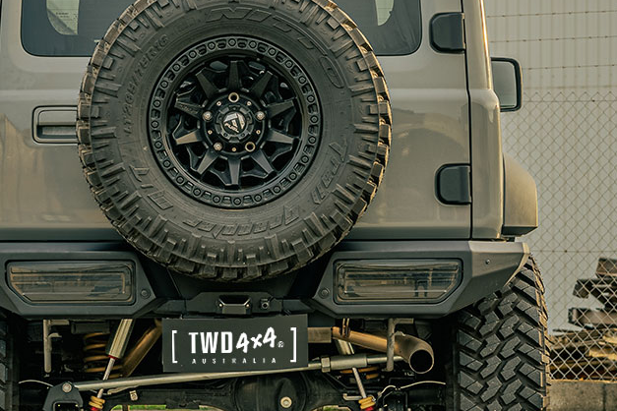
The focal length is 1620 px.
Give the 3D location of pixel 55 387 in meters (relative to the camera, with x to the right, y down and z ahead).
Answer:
(-0.91, 0.65, 5.79)

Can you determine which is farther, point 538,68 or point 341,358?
point 538,68

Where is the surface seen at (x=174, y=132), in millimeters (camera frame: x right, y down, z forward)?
(-439, -240, 5296)

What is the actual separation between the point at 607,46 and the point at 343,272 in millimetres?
14808

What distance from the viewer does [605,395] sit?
13049 millimetres

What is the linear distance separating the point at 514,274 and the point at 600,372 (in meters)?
8.44

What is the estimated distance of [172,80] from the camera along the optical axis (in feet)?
17.2

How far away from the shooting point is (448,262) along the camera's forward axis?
18.3 ft

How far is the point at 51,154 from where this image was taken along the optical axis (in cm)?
558

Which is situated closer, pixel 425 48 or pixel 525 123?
pixel 425 48

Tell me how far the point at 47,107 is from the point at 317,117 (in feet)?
3.28

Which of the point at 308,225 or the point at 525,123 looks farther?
the point at 525,123

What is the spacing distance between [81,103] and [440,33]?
137cm

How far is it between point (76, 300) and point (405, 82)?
1.39 metres

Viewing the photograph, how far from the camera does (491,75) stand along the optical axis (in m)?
6.00

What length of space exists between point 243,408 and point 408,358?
2.10ft

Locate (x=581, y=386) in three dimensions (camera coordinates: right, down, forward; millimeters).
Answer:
(2157, 1436, 13036)

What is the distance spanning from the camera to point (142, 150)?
5.22 meters

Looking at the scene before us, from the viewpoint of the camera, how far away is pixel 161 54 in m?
5.21

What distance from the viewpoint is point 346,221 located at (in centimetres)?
525

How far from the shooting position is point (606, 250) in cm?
1906
